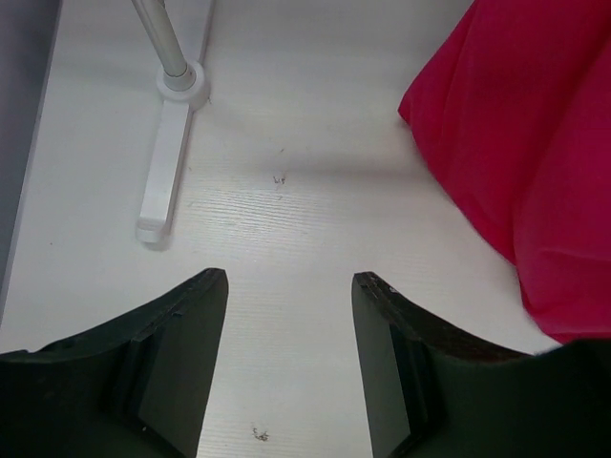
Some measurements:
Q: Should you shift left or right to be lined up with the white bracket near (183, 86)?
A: For the white bracket near (183, 86), it's left.
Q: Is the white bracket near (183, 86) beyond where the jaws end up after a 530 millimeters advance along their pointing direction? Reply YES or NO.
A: NO.
